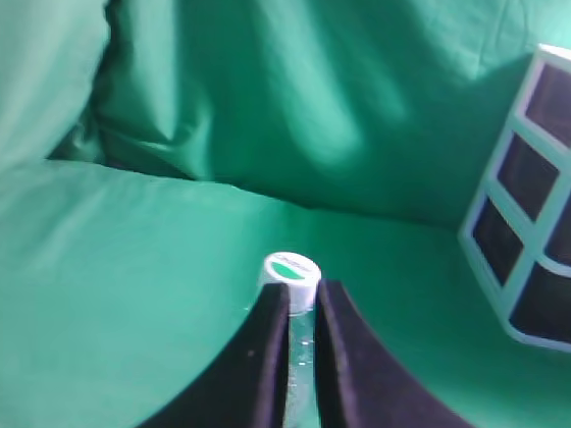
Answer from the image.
How far is the surface at (276, 283) from me, looking through this camera?
Answer:
11.6 cm.
Looking at this photo, would you say the surface at (273, 184) is nearer to the camera than the surface at (187, 278)?
Answer:
No.
What distance is the surface at (178, 68) from the camera at?
Answer:
67.1 cm.
How far does the camera sit from the surface at (542, 100)?
Answer:
58.1 cm.
So how far away from us is the surface at (501, 41) in this picture?
Answer:
60.8 cm.
Give the depth of the surface at (410, 287) relative to the camera.
Answer:
60.8 cm.
